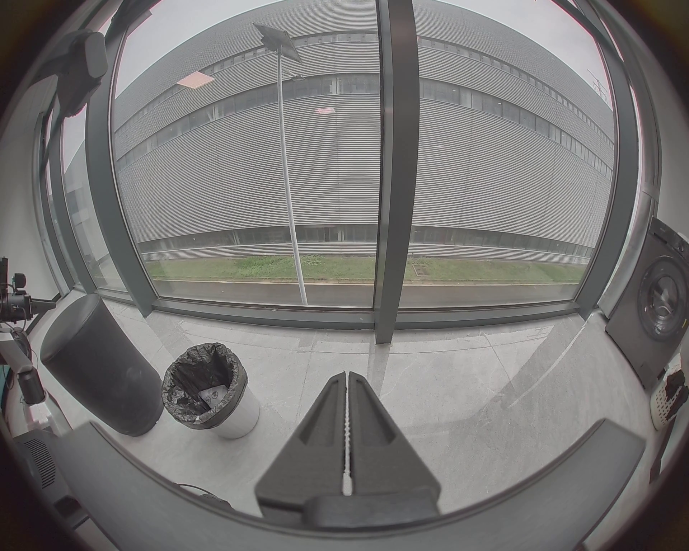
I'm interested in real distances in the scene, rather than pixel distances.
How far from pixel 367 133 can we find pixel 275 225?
466 mm

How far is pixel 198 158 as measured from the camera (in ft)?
1.790

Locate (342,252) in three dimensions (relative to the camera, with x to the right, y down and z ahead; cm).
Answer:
(-0.3, -9.9, 73.2)

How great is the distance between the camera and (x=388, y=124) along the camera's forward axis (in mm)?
405

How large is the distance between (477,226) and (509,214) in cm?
16.7

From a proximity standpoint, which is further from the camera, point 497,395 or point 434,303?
point 434,303

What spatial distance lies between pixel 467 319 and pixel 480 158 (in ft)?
2.215

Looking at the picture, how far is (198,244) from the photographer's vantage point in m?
0.751

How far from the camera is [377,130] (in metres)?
0.494

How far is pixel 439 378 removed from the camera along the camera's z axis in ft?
1.903

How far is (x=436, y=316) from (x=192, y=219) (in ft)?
3.950

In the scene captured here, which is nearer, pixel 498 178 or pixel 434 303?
pixel 498 178

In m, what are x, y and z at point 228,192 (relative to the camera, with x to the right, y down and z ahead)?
(-0.448, -0.333, 0.623)

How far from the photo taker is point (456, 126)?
447mm

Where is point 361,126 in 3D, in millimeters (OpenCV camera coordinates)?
(58, -478, 492)

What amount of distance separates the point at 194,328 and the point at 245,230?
23.13 inches

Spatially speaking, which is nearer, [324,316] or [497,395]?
[497,395]

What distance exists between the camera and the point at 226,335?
2.514 feet

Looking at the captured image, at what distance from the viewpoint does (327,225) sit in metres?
0.680

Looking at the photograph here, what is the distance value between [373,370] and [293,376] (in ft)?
0.954

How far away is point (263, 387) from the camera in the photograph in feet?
1.887
